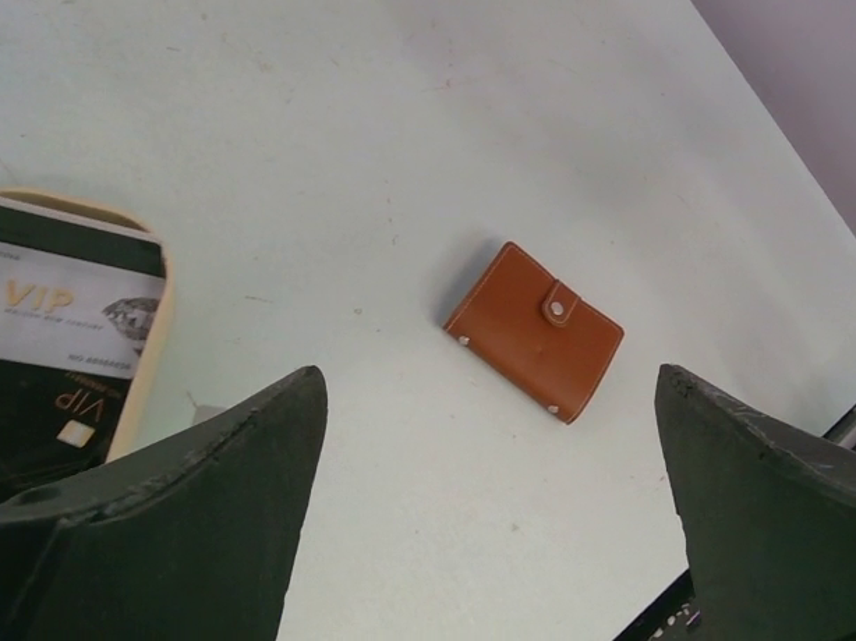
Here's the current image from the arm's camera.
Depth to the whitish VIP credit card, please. around 27.2 centimetres
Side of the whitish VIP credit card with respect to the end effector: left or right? left
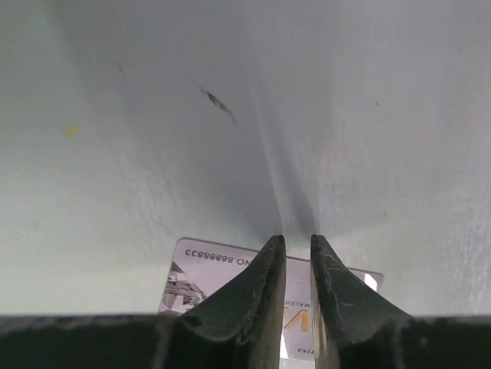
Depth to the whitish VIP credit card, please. around 15.1 centimetres
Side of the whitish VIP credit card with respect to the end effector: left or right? left
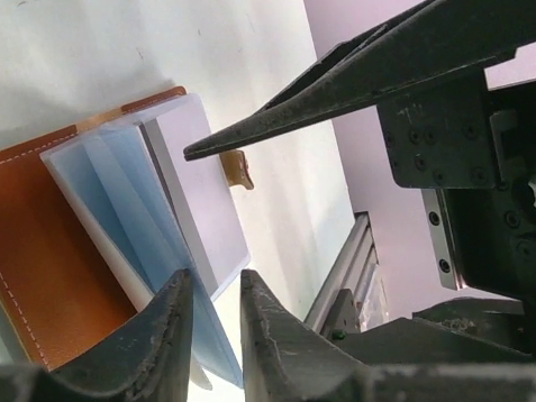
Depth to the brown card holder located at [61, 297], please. around 15.8 centimetres
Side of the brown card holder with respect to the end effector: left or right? left
